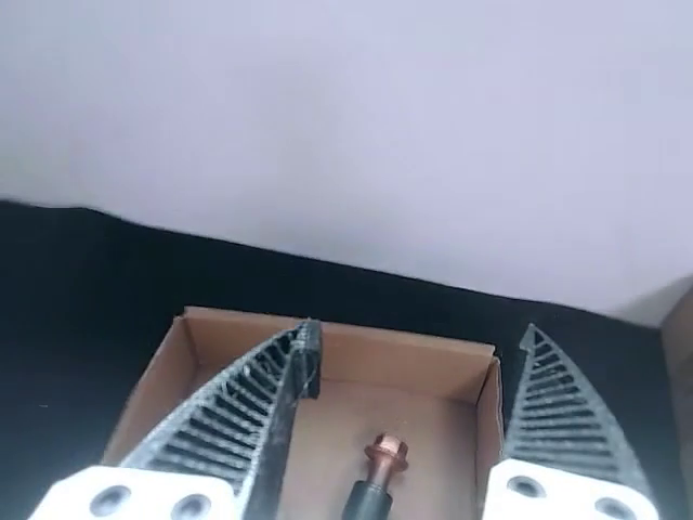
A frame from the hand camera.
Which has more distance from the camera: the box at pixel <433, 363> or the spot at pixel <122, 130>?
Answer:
the spot at pixel <122, 130>
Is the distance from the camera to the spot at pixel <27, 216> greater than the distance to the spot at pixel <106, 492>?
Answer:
yes
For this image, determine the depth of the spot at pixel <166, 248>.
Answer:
about 32.7 centimeters
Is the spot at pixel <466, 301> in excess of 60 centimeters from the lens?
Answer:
no
